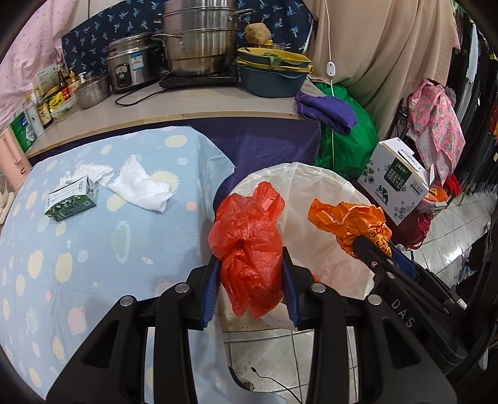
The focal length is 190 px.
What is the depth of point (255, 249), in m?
0.10
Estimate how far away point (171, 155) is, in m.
0.37
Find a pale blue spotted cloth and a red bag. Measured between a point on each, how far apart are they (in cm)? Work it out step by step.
Pale blue spotted cloth: pixel (156, 258), depth ~ 23.2 cm
Red bag: pixel (244, 237), depth ~ 10.0 cm
Difference in the image plane ~ 13.9 cm
Depth difference = 23.2 - 10.0 = 13.2 cm
Straight-line distance = sqrt(difference in the image plane**2 + depth difference**2) = sqrt(13.9**2 + 13.2**2) = 19.2 cm
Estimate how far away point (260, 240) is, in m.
0.10
